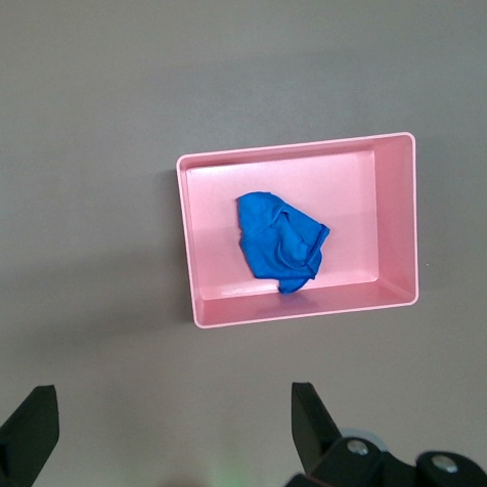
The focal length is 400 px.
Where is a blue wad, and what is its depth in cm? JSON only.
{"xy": [281, 244], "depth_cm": 62.1}
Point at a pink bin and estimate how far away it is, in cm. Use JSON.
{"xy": [189, 247], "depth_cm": 58.7}
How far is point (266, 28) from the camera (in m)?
0.580
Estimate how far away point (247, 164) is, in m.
0.618
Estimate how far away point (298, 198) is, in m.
0.628
